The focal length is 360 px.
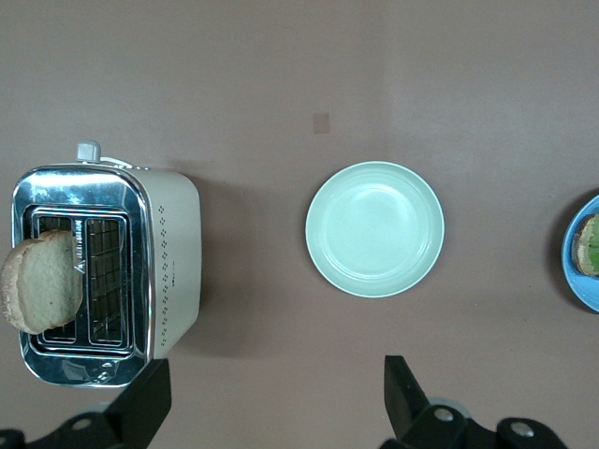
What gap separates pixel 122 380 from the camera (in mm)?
406

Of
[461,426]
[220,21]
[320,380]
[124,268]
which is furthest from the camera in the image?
[320,380]

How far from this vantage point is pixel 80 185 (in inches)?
14.68

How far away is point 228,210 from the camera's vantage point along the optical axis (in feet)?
1.83

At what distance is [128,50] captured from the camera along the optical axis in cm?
53.6

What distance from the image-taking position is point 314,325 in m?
0.57

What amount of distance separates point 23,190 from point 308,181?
0.35m

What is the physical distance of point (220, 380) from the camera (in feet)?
1.95

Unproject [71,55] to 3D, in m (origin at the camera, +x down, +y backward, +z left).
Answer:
(-0.261, -0.541, 0.348)

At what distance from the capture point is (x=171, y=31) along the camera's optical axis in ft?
1.74

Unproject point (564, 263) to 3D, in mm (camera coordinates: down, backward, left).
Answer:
(51, -524, -383)

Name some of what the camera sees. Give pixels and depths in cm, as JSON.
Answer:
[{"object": "mint-green plate", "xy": [374, 229], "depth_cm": 54.3}, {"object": "toaster", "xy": [169, 253], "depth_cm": 42.8}]

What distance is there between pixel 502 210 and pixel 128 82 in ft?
1.94

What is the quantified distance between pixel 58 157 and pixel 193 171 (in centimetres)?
21.6

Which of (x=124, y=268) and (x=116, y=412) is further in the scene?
(x=124, y=268)

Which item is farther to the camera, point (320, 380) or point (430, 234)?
point (320, 380)

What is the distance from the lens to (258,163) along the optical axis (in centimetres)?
54.7

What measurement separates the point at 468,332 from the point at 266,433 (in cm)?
36.8
